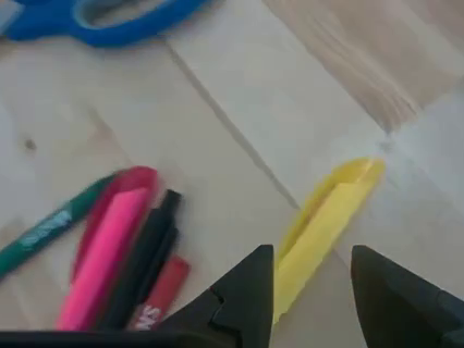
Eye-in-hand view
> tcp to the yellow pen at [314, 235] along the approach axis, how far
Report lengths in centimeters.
1.7 centimeters
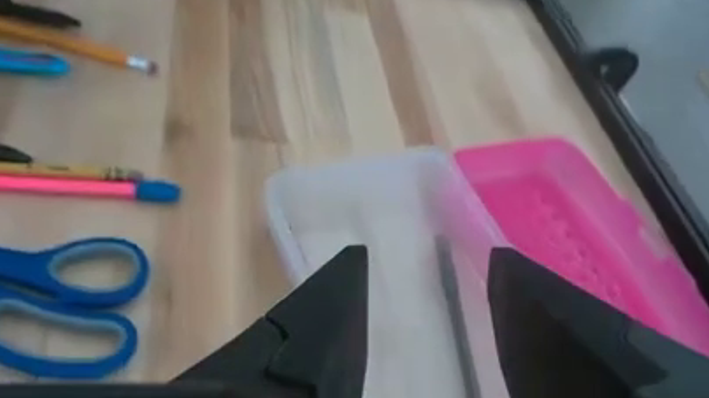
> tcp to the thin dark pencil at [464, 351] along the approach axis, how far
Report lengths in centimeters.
17.9 centimeters
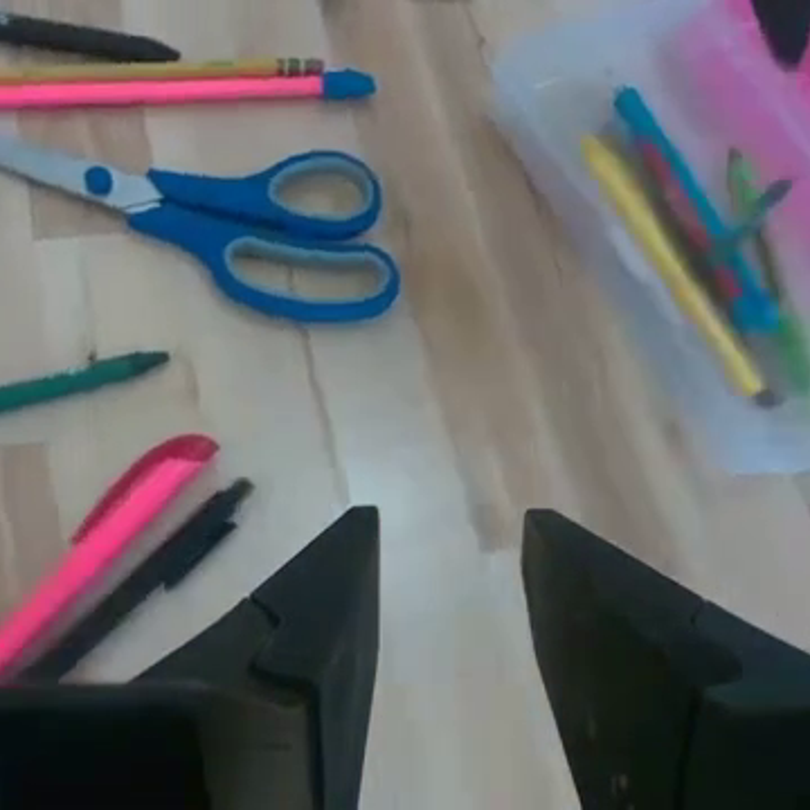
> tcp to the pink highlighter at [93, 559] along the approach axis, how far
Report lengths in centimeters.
10.1 centimeters
